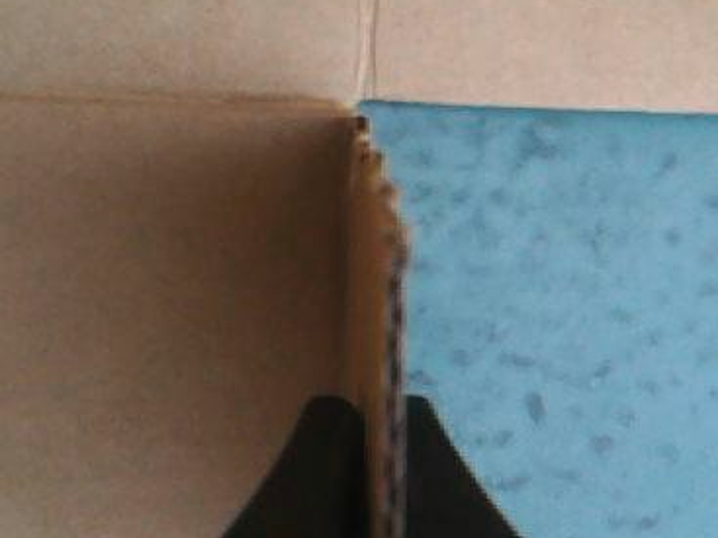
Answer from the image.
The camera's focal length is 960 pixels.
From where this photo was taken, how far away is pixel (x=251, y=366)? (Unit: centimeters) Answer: 15.7cm.
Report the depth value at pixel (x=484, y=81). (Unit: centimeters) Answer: 16.2cm.
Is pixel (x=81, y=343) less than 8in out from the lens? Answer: Yep.
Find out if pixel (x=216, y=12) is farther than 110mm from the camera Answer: Yep.
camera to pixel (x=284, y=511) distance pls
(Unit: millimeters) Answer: 91mm.
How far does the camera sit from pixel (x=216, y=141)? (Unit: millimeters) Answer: 151mm.
